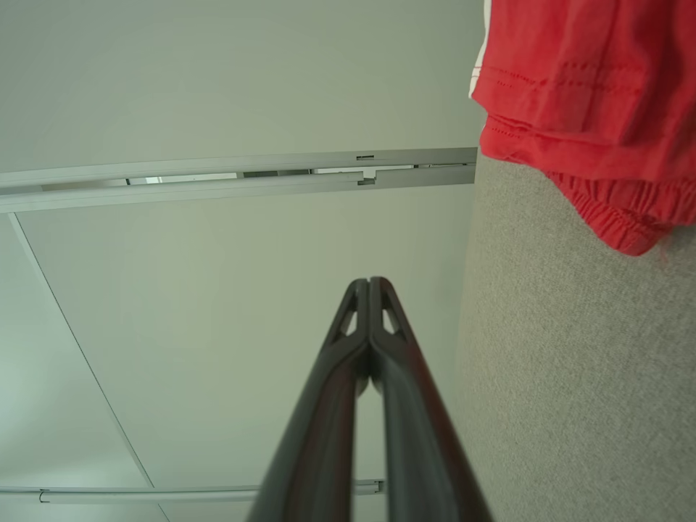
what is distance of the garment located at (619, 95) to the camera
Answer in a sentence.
The camera depth at the garment located at (619, 95) is 10.4 centimeters.
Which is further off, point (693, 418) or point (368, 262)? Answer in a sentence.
Of point (693, 418) and point (368, 262), the more distant from the viewpoint is point (368, 262).
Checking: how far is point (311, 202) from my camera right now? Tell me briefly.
The z-distance from the camera to point (311, 202) is 67.0 centimeters.
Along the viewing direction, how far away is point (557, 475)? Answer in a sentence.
From where the picture was taken, point (557, 475) is about 25.9 centimeters away.
